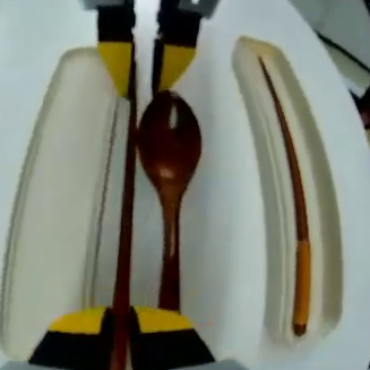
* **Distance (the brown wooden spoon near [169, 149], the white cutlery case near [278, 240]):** 0.091 meters.
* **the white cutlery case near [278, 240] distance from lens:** 0.145 meters.
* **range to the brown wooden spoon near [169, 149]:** 0.133 meters.
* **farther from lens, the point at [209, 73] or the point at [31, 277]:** The point at [209, 73].
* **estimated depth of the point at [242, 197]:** 0.150 meters.
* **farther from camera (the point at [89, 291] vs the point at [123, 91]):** The point at [123, 91].
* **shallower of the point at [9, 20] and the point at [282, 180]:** The point at [282, 180].
